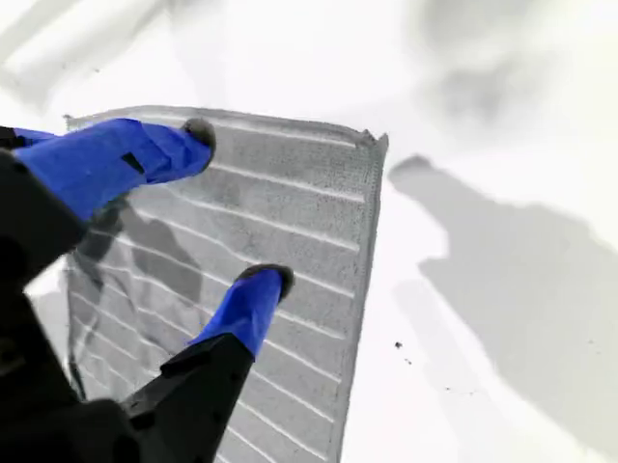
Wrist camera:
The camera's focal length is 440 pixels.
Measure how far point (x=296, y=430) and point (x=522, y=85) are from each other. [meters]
0.219 meters.
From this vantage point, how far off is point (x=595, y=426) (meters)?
0.165 meters.
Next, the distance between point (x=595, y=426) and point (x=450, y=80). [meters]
0.141 meters.
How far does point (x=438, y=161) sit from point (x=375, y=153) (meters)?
0.028 meters.
